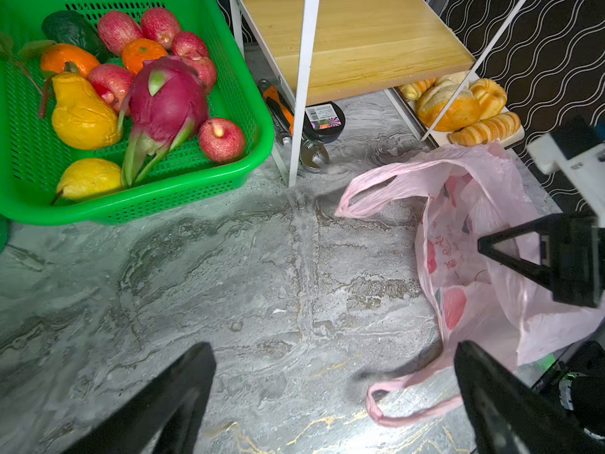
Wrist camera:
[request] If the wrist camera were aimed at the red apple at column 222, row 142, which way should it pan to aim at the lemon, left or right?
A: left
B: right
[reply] A: left
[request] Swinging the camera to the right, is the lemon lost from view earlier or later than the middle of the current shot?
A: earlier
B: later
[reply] A: earlier
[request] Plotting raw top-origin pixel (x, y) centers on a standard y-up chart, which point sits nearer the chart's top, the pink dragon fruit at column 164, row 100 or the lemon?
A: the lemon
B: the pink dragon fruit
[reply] A: the lemon
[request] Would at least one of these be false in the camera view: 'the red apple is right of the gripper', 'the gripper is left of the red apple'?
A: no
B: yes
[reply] B: yes
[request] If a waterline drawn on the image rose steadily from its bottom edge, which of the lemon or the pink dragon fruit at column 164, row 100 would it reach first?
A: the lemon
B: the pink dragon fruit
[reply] A: the lemon
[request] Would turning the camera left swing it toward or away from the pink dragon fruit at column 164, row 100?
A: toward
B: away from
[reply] A: toward
